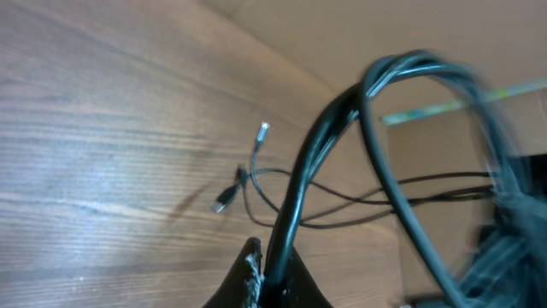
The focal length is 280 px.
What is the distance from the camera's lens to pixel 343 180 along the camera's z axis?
741 mm

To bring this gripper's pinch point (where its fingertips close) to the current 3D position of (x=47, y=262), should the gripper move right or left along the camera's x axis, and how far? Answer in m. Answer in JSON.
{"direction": "left", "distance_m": 0.236}

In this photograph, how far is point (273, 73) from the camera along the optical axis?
2.010 ft

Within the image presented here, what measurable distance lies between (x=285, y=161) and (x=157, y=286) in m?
0.329

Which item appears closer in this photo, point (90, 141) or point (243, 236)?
point (90, 141)

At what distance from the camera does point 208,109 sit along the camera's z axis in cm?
47.1

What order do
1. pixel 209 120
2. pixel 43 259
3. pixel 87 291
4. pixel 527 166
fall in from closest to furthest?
1. pixel 527 166
2. pixel 43 259
3. pixel 87 291
4. pixel 209 120

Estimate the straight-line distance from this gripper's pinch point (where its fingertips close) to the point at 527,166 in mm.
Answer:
233

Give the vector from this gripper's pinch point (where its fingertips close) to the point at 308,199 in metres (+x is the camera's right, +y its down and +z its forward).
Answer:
(0.076, 0.067, 0.522)

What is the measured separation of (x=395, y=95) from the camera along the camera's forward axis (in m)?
0.853

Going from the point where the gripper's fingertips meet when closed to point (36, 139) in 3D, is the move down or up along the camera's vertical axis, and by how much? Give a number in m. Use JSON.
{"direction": "up", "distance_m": 0.050}

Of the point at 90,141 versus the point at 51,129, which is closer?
the point at 51,129

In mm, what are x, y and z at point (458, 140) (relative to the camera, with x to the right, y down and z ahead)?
(581, -43, 869)

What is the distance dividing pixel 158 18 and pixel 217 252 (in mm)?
379

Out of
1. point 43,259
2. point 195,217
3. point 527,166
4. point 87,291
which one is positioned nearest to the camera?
point 527,166

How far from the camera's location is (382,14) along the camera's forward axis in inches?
21.17

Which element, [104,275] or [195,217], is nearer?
[104,275]

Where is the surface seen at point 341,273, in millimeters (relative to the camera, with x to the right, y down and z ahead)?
(159, 282, 657)

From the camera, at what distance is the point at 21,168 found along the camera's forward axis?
0.287 metres

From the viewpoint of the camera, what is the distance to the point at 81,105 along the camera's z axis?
0.336 meters

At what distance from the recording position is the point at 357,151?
83.3cm

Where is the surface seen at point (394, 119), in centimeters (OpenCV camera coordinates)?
(43.9, -12.8, 101.2)

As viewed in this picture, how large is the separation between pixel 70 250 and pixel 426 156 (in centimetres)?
97.1

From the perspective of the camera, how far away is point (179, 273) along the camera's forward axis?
1.259 ft

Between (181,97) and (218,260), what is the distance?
0.856 ft

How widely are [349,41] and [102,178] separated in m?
0.544

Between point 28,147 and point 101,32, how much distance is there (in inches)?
6.93
